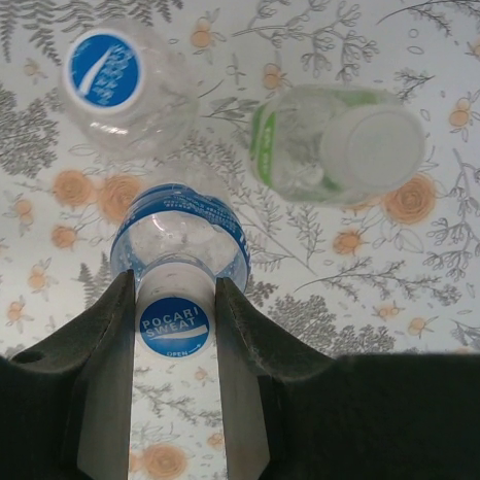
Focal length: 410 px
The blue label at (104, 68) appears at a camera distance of 14 centimetres.
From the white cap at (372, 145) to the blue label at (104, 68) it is 10 centimetres.
